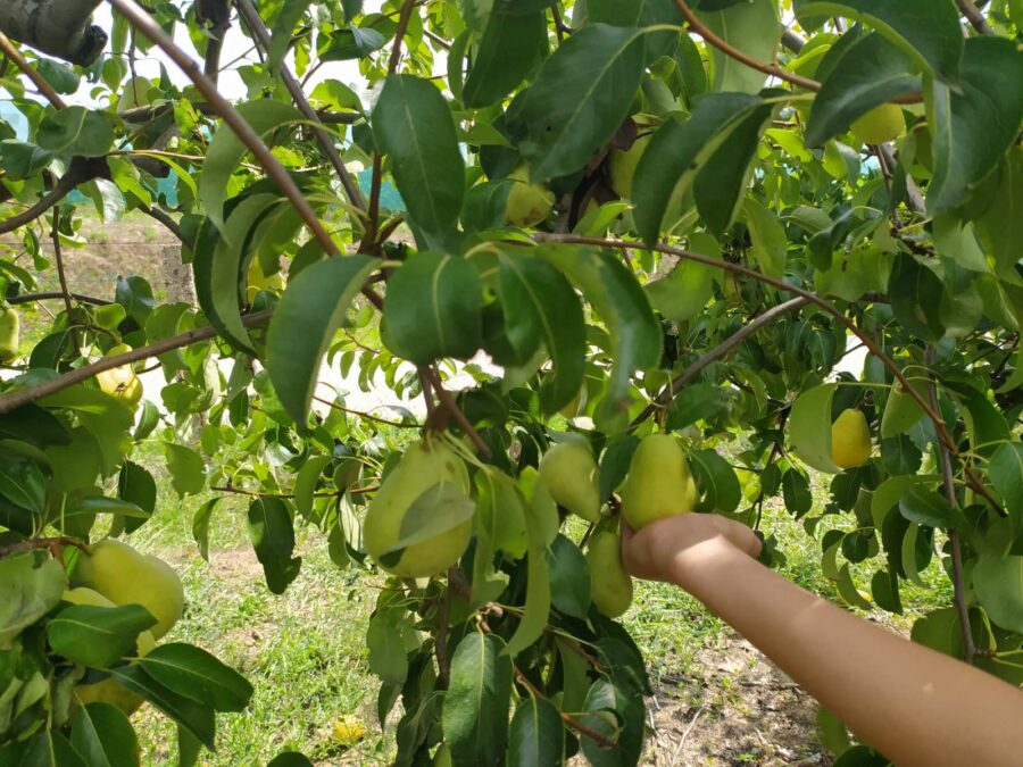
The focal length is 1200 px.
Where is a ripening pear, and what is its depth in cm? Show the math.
Pixel: (402, 499)
Endpoints: (404, 577), (431, 442)
Size in pixels = √((431 − 404)² + (577 − 442)²) = 138 px
Physical size ≈ 9.0 cm
Distance from the camera = focal length × physical size / size in pixels = 1200 × 9.0 / 138 = 78.3 cm
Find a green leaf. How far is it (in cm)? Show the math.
Pixel: (617, 318)
Endpoints: (590, 248), (626, 423)
Size in pixels = √((626 − 590)² + (423 − 248)²) = 179 px
Physical size ≈ 9.9 cm
Distance from the camera = focal length × physical size / size in pixels = 1200 × 9.9 / 179 = 66.4 cm
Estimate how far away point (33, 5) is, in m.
1.01
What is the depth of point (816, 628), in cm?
89.6
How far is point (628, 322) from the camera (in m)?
0.66
